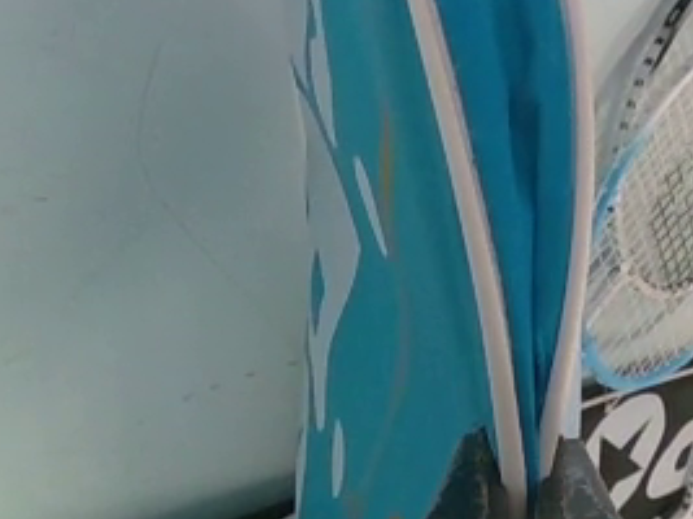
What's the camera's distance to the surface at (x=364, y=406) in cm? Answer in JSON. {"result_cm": 19.2}
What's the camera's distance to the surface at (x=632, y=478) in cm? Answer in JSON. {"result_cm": 63.0}
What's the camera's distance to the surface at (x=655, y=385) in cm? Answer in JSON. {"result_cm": 59.7}
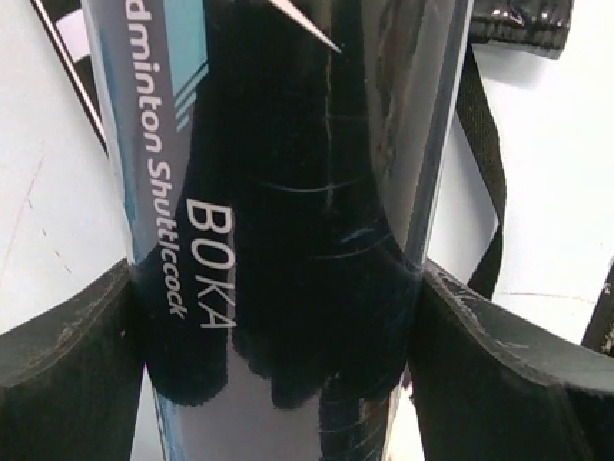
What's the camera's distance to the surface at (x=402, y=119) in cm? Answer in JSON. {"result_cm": 9.2}
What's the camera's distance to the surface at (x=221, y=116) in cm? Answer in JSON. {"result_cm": 8.6}
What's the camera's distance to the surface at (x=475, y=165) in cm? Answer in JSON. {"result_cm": 28.6}
